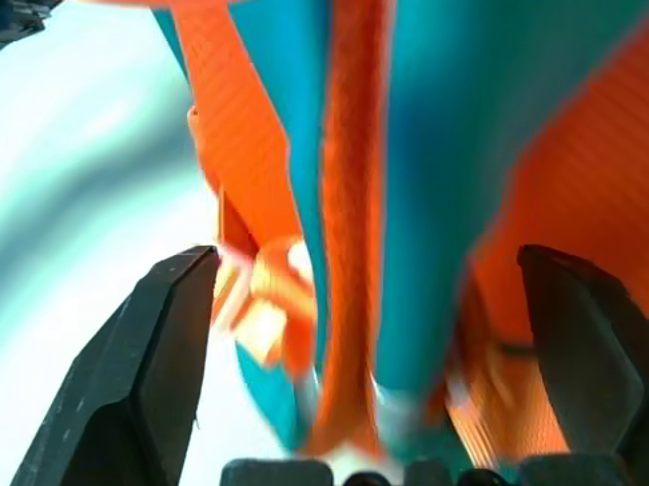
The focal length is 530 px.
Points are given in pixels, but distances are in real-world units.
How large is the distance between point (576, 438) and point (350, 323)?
0.048 m

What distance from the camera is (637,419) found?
78mm

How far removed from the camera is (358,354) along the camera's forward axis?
120mm

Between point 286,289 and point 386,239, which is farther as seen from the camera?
point 286,289

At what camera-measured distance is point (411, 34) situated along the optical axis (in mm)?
72

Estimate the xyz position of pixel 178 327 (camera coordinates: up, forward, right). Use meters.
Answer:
(-0.016, 0.099, -0.027)

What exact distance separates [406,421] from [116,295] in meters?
0.227

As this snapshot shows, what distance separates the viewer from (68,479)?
0.067m

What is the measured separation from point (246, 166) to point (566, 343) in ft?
0.358

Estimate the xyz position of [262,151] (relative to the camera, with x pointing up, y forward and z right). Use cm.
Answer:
(2.8, 16.1, -1.9)

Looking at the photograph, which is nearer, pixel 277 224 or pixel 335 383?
pixel 335 383

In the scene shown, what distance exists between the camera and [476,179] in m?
0.088

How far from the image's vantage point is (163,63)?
0.492m

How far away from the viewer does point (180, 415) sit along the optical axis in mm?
97

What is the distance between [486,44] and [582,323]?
2.12 inches

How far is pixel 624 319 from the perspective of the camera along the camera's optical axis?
8.8 cm

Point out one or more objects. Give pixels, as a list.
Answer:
- orange strap (361, 180)

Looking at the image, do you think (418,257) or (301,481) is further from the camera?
(418,257)
